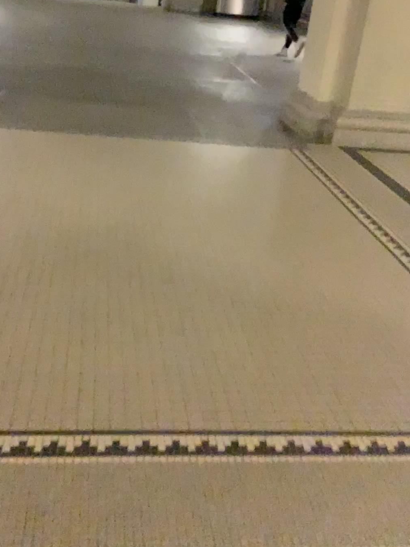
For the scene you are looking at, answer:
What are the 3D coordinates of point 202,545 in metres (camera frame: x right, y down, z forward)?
(-0.01, 0.60, 1.51)

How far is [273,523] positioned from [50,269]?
142cm

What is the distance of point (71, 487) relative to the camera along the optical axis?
1.63 m

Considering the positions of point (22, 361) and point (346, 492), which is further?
point (22, 361)

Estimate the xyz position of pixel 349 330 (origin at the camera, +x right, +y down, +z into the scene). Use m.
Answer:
(0.53, 0.21, 2.47)

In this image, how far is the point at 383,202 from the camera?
12.8ft

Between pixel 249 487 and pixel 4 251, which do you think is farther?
pixel 4 251

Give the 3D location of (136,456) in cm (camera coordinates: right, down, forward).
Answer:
(-18, 47, 174)

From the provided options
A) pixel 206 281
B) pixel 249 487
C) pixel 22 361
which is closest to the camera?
pixel 249 487

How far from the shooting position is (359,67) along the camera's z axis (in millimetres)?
4895

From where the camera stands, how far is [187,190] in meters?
3.66

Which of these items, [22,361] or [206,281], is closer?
[22,361]

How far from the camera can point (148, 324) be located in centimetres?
234

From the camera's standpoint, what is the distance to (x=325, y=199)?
3.85 m

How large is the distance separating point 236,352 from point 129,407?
48 cm

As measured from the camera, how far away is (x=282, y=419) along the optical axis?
195cm

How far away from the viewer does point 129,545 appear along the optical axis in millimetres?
1485

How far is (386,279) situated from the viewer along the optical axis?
292 centimetres

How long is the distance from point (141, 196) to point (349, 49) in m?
2.39

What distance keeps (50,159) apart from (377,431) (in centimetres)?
262

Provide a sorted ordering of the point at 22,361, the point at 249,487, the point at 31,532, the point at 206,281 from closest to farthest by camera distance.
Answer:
the point at 31,532, the point at 249,487, the point at 22,361, the point at 206,281

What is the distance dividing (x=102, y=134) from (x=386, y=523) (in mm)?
3425

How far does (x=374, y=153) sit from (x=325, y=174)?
2.77 ft
